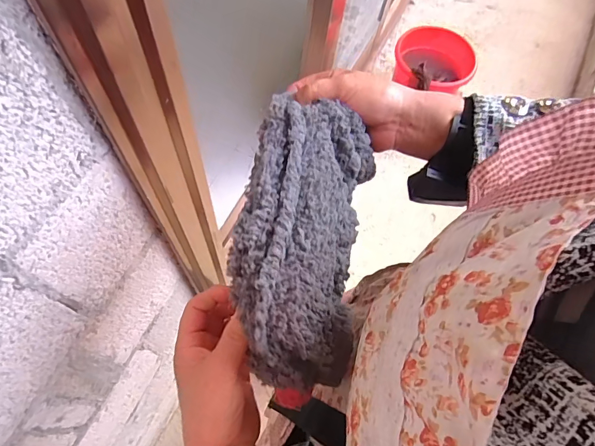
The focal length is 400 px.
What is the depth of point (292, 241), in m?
0.290
